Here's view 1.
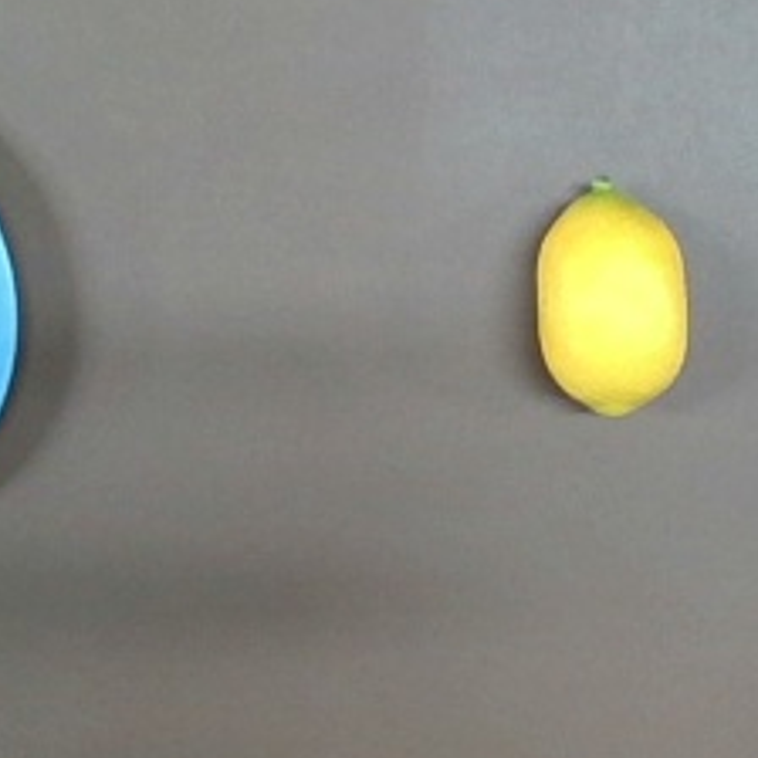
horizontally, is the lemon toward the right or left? right
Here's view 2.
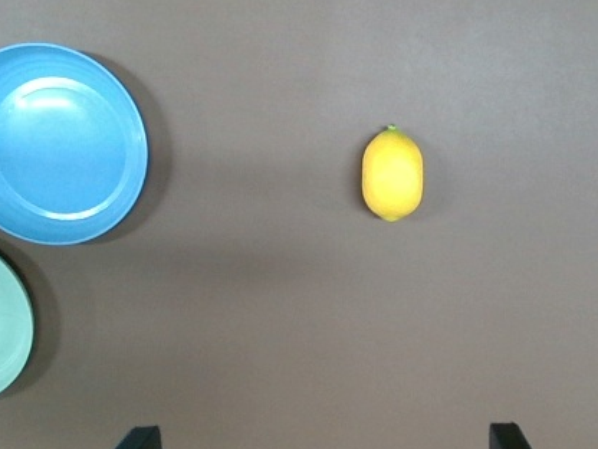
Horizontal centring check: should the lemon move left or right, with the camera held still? left
